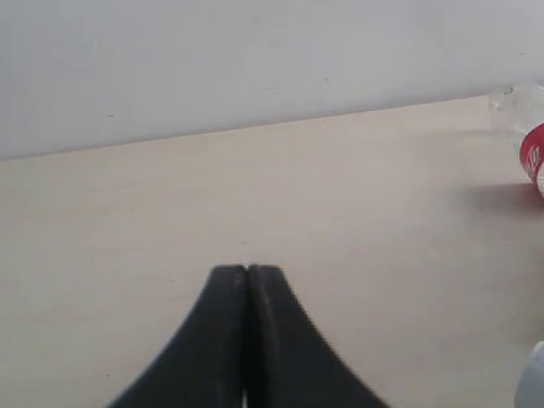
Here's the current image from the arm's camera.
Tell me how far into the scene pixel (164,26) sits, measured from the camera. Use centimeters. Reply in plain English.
Measured from the camera, pixel (164,26) is 62.8cm away.
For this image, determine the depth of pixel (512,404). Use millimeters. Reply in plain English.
The distance from the camera to pixel (512,404) is 361mm.
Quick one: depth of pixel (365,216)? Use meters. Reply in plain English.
Pixel (365,216) is at a depth of 0.528m.
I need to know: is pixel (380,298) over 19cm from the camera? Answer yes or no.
Yes
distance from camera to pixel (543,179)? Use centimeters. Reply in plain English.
Pixel (543,179) has a depth from the camera of 50.6cm.
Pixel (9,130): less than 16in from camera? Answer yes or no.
No
